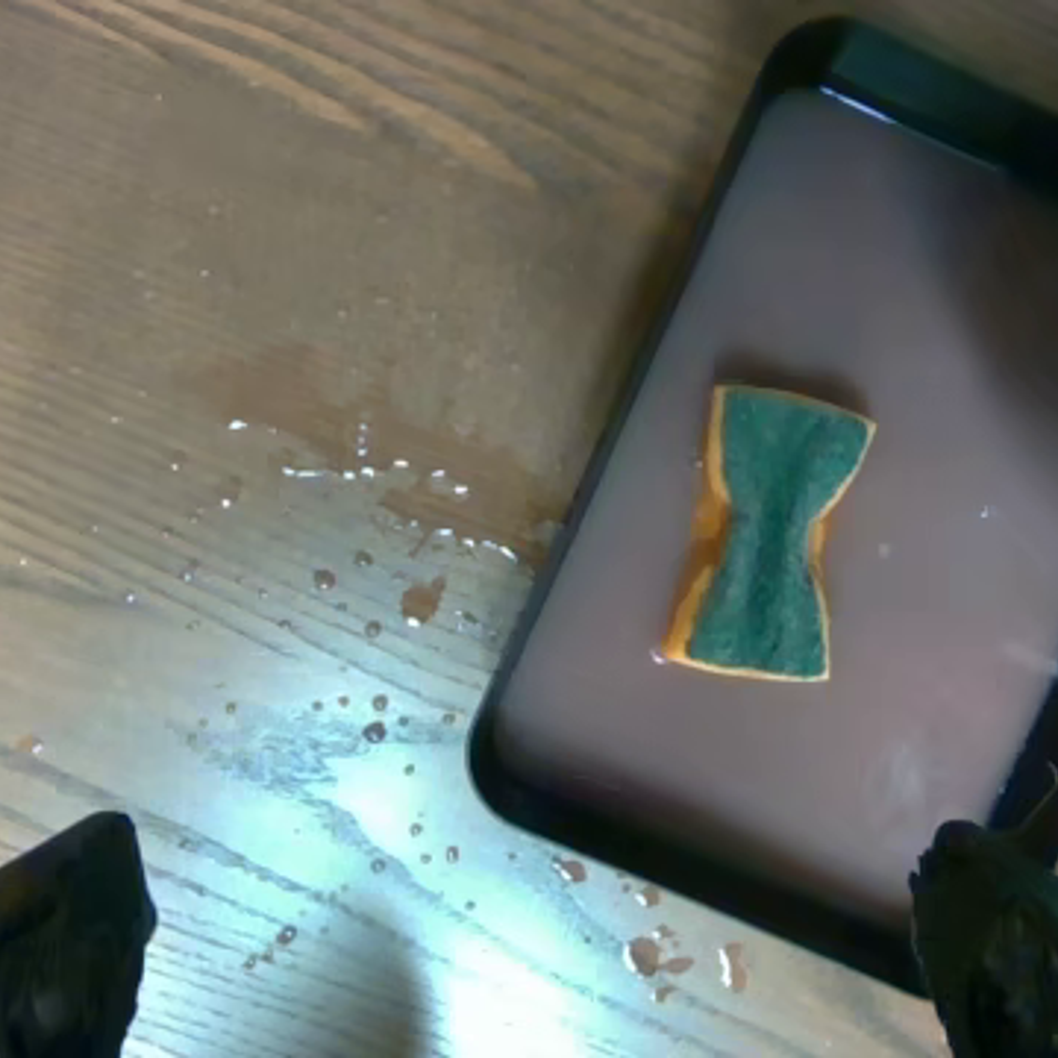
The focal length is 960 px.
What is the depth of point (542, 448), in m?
0.333
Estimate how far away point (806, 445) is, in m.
0.305
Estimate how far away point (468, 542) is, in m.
0.334
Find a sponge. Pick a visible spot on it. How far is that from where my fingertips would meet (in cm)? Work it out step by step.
Where the fingertips would meet: pixel (524, 867), depth ≈ 9.5 cm
Sponge: pixel (783, 451), depth ≈ 30.5 cm
Forward = object depth − fingertip depth = 30.5 − 9.5 = 21.0 cm
Right of the fingertips ≈ 8.1 cm
Down from the fingertips ≈ -5.9 cm
Total distance = √(forward² + right² + down²) = √(21.0² + 8.1² + (-5.9)²) = 23.3 cm
